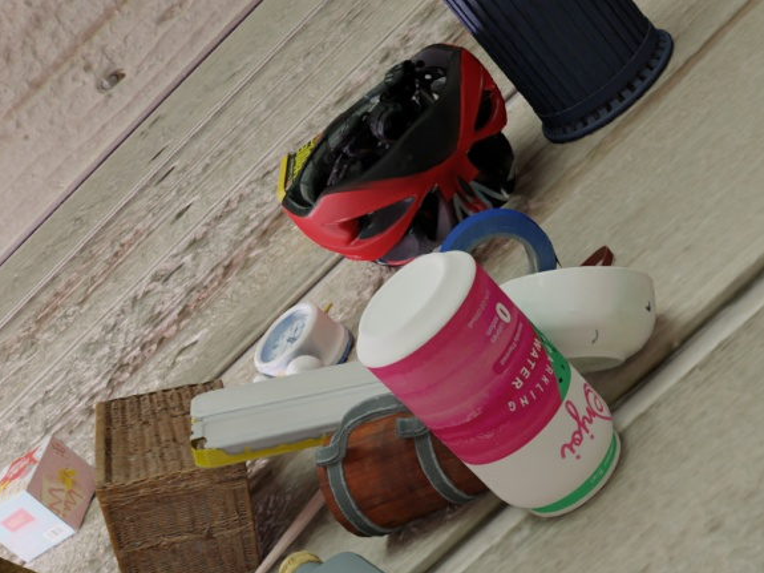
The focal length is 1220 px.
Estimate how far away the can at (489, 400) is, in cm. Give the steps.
Edge pixels: (389, 279), (599, 492)
Real size: about 18.0 cm
Size in the image = sqrt((599 - 389)^2 + (492 - 279)^2) = 299 px
Distance = focal length * real size / size in the image = 1220 * 18.0 / 299 = 73.4 cm
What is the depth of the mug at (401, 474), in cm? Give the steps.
Edge pixels: (352, 408), (453, 508)
Real size: about 9.6 cm
Size in the image = sqrt((453 - 352)^2 + (508 - 408)^2) = 142 px
Distance = focal length * real size / size in the image = 1220 * 9.6 / 142 = 82.5 cm
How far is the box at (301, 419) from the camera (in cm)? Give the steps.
Edge pixels: (191, 432), (387, 391)
Real size: about 15.5 cm
Size in the image = sqrt((387 - 191)^2 + (432 - 391)^2) = 200 px
Distance = focal length * real size / size in the image = 1220 * 15.5 / 200 = 94.5 cm
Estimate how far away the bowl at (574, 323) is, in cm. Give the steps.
Edge pixels: (502, 290), (654, 290)
Real size: about 9.8 cm
Size in the image = 654 - 502 = 152 px
Distance = focal length * real size / size in the image = 1220 * 9.8 / 152 = 78.7 cm
